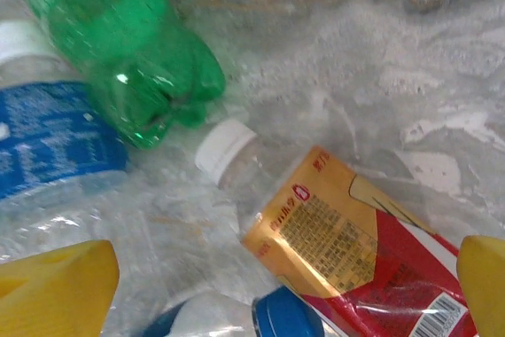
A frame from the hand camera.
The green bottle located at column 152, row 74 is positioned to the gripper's left.
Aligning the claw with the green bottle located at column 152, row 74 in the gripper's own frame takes 57 millimeters left and 28 millimeters up.
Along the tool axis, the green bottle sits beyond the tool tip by 73 millimeters.
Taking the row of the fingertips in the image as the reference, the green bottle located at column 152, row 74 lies above it.
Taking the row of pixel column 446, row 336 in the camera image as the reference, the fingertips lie above it.
